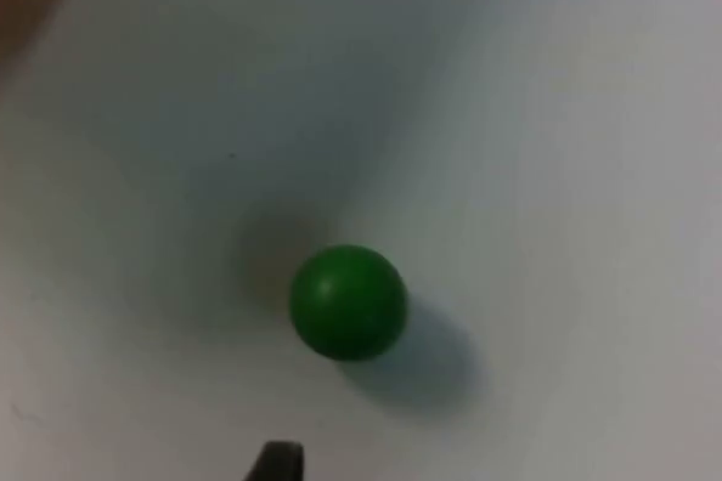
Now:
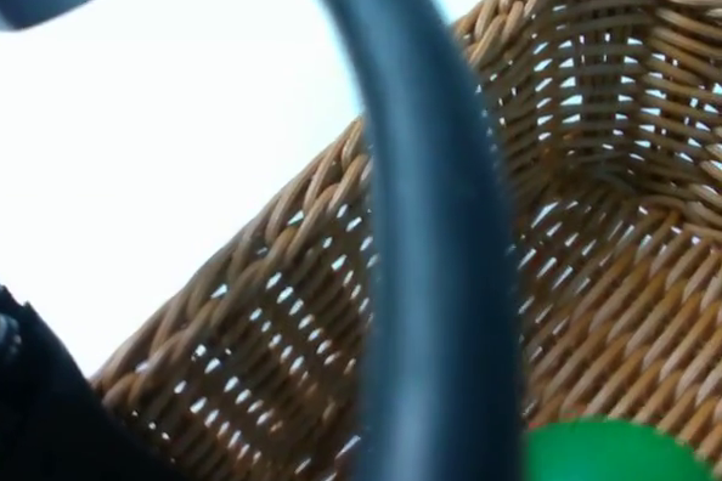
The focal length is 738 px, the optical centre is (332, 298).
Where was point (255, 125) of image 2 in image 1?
out of view
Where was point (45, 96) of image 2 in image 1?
out of view
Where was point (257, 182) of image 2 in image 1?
out of view
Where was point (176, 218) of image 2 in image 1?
out of view
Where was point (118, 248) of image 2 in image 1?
out of view
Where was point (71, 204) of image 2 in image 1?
out of view
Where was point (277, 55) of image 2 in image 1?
out of view
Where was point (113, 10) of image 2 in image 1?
out of view
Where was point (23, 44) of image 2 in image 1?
out of view
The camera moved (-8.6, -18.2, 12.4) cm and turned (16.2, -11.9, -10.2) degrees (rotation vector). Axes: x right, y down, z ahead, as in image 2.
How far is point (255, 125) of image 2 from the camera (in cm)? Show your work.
Match in image 1: out of view, so can't triangulate
Depth: about 32.3 cm
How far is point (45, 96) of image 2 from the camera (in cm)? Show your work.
Match in image 1: out of view, so can't triangulate
Depth: about 33.9 cm
